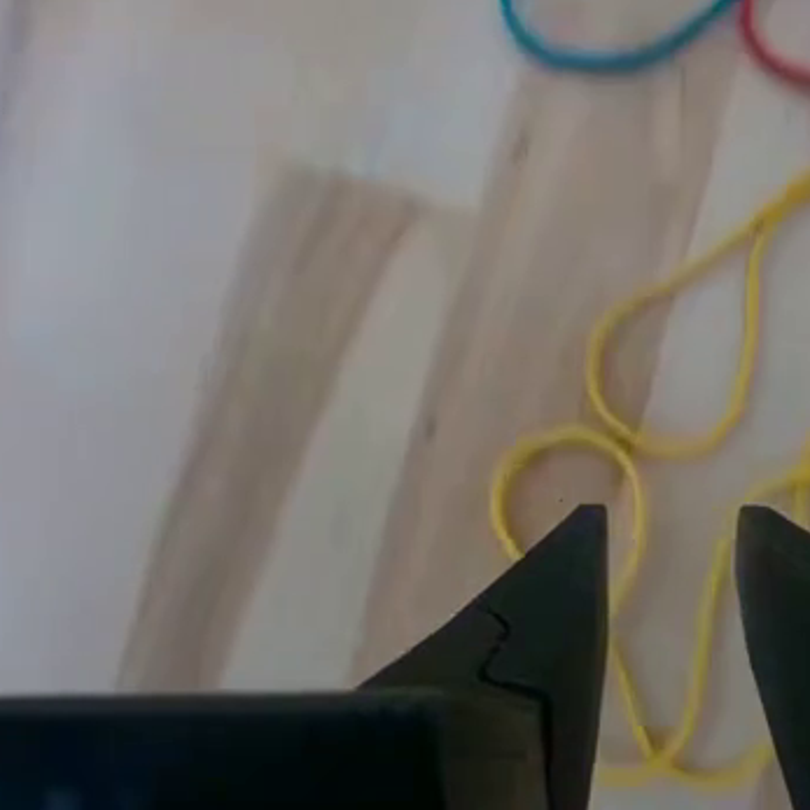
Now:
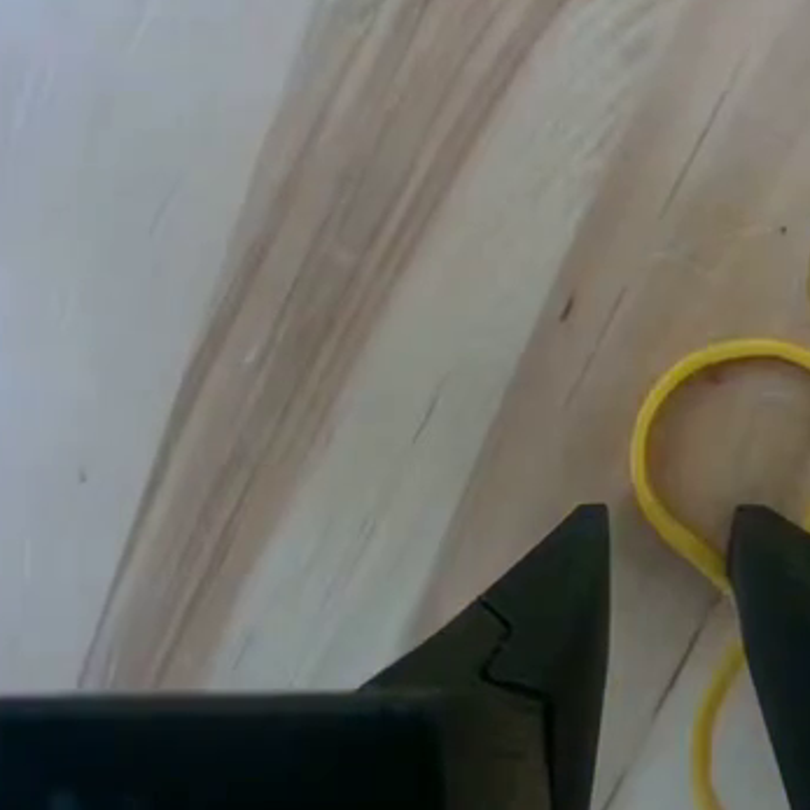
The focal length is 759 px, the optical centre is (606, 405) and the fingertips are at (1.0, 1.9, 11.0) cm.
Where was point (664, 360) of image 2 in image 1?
[501, 454]
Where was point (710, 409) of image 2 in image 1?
[538, 482]
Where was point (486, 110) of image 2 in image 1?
[362, 307]
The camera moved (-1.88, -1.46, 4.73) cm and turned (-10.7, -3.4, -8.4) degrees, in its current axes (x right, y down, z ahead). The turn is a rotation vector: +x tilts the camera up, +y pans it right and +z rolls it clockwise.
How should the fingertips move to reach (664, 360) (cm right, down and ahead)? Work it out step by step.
In image 1: (501, 454)
Lens distortion: small
Without the rotation = (501, 454) rotated by (10.7, 3.4, 8.4) degrees = (550, 300)
Shift in x = 550 - 664 = -114 px
Pixels from centre = 550 - 606 = -56 px
Depth = (focal length · move right - pixels from centre · move ahead) / shift = (759 · (-1.88) - (-56) · 4.73) / (-114) = (-1426.92 - (-264.88)) / (-114) = -1162.04 / (-114) = 10.2 cm
Right of the camera = (x - centre x) · depth / focal length = (664 - 606) · 10.2 / 759 = 0.8 cm
Down from the camera = (y - centre y) · depth / focal length = (360 - 405) · 10.2 / 759 = -0.6 cm
From the fingertips = (right, down, depth) - fingertips = (0.8, -0.6, 10.2) - (1.0, 1.9, 11.0) = (-0.2, -2.5, -0.8) cm
Between the fingers? no
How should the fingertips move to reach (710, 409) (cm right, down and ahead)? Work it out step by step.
In image 1: (538, 482)
Lens distortion: small
Without the rotation = (538, 482) rotated by (10.7, 3.4, 8.4) degrees = (583, 333)
Shift in x = 583 - 710 = -127 px
Pixels from centre = 583 - 606 = -23 px
Depth = (focal length · move right - pixels from centre · move ahead) / shift = (759 · (-1.88) - (-23) · 4.73) / (-127) = (-1426.92 - (-108.79)) / (-127) = -1318.13 / (-127) = 10.4 cm
Right of the camera = (x - centre x) · depth / focal length = (710 - 606) · 10.4 / 759 = 1.4 cm
Down from the camera = (y - centre y) · depth / focal length = (409 - 405) · 10.4 / 759 = 0.1 cm
From the fingertips = (right, down, depth) - fingertips = (1.4, 0.1, 10.4) - (1.0, 1.9, 11.0) = (0.4, -1.8, -0.6) cm
Between the fingers? no
